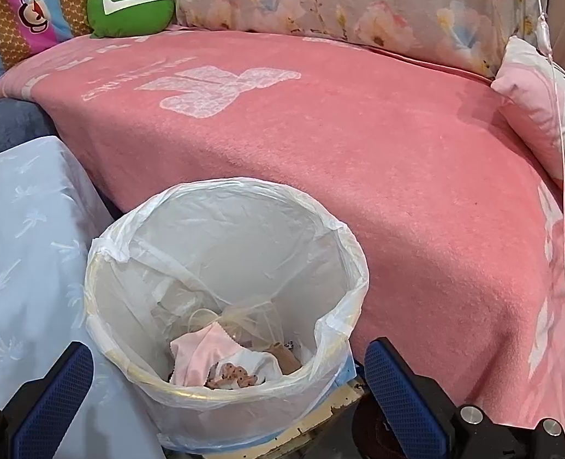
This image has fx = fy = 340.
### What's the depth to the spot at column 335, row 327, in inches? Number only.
9.5

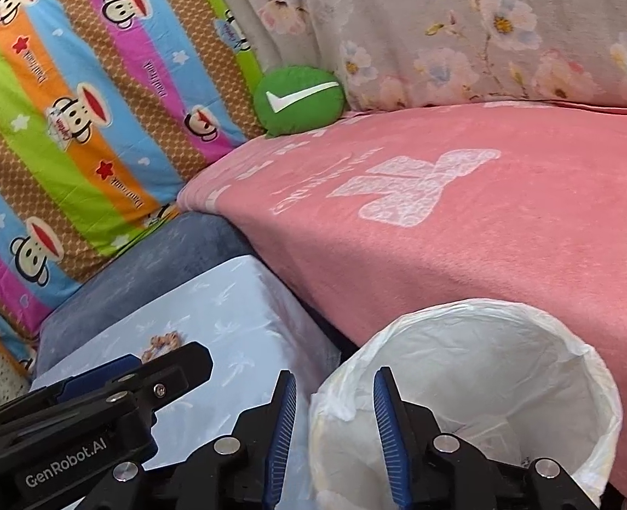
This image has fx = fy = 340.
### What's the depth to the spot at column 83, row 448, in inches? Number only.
2.4

